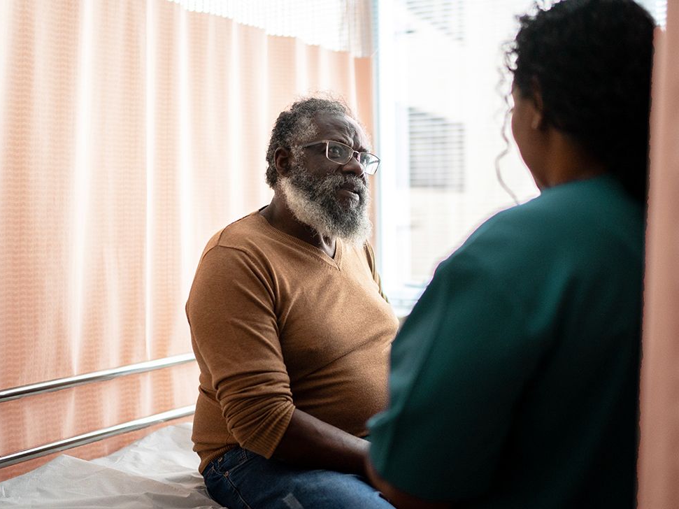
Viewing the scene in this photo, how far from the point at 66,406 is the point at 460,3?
2092mm

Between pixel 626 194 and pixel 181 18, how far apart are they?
6.10 ft

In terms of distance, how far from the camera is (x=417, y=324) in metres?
0.75

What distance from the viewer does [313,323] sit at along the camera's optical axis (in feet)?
5.39

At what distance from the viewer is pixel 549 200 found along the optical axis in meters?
0.76

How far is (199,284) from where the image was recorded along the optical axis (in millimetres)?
1587

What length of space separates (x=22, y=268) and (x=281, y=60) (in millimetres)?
1275

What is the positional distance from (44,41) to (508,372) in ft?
5.60

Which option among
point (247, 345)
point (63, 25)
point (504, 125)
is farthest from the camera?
point (63, 25)

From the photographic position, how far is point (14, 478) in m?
1.82

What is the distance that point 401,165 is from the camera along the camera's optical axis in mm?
3235

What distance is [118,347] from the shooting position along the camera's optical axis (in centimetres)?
217

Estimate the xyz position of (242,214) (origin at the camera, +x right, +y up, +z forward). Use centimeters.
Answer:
(-34, 14, 258)

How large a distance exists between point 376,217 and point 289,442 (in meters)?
1.89

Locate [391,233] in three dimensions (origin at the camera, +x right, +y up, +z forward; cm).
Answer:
(23, 9, 329)

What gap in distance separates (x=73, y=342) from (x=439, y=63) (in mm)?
1839

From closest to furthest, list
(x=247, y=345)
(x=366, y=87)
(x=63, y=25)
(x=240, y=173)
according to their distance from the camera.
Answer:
(x=247, y=345) → (x=63, y=25) → (x=240, y=173) → (x=366, y=87)

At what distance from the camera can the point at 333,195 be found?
1.86m

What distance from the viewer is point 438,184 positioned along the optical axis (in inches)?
121

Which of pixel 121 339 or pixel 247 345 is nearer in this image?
pixel 247 345

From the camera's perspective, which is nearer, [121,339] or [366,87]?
[121,339]

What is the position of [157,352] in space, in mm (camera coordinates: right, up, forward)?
(-561, -304, 2306)

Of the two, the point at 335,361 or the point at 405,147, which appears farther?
the point at 405,147
